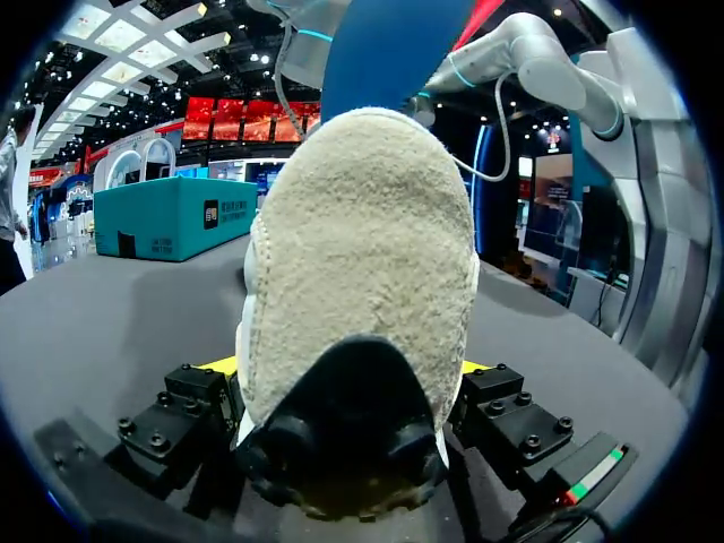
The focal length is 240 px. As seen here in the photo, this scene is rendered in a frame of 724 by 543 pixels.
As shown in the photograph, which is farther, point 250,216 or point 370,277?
point 250,216

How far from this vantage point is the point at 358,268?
0.07 m

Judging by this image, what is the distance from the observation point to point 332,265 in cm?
6.6

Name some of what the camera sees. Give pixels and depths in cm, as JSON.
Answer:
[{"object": "shoe", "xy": [362, 249], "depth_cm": 6.6}]

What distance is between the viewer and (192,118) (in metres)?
4.87

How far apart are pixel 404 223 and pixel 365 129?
0.109 feet

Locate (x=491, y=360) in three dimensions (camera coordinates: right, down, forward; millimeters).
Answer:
(109, 71, 155)

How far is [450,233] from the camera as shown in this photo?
0.07 m

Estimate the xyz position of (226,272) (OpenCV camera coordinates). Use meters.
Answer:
(-0.176, 0.004, 0.304)

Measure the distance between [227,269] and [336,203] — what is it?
0.987 feet

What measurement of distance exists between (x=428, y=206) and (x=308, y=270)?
0.133ft

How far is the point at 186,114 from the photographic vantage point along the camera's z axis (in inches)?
186.56

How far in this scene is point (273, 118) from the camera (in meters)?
5.73

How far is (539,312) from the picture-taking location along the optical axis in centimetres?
24.1

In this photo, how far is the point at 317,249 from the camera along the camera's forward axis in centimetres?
6.6

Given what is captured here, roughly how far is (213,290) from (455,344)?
10.07 inches

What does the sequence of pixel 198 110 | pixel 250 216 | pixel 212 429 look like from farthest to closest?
1. pixel 198 110
2. pixel 250 216
3. pixel 212 429

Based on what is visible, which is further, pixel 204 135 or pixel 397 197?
pixel 204 135
